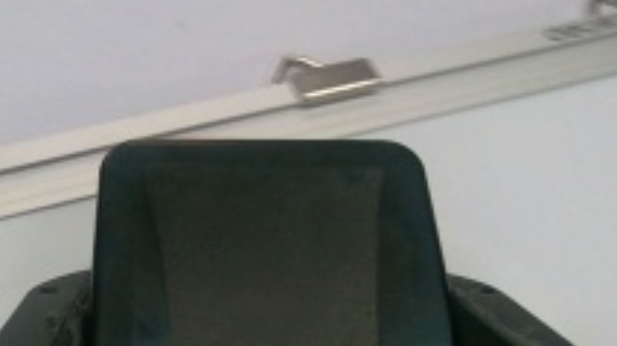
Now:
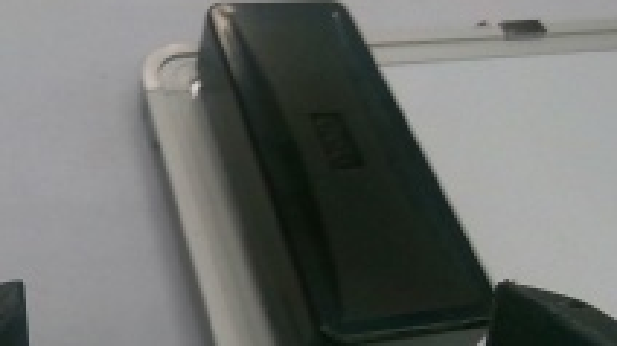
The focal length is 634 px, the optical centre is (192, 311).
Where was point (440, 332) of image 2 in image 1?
moved
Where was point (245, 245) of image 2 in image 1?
out of view
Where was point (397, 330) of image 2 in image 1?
moved
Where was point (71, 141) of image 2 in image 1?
out of view
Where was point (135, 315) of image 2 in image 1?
out of view
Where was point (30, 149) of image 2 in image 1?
out of view
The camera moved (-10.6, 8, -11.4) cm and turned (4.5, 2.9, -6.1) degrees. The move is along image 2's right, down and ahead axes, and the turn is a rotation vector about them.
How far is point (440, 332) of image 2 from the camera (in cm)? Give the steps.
Same point in image 1: it moved, so can't triangulate
Depth ≈ 15.3 cm
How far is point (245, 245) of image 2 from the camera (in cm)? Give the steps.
Same point in image 1: out of view, so can't triangulate
Depth ≈ 18.9 cm
